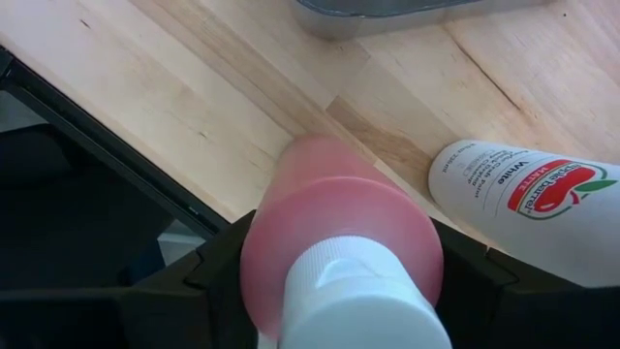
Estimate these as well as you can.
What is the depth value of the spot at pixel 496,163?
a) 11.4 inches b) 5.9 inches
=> b)
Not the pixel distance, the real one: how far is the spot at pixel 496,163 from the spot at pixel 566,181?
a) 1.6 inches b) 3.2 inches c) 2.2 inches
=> a)
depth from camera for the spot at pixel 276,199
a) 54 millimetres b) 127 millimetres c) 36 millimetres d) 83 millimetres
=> d)
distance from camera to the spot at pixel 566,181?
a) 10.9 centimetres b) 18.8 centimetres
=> a)
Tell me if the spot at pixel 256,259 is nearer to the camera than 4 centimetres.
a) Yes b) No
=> b)
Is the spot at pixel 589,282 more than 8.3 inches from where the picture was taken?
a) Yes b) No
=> b)
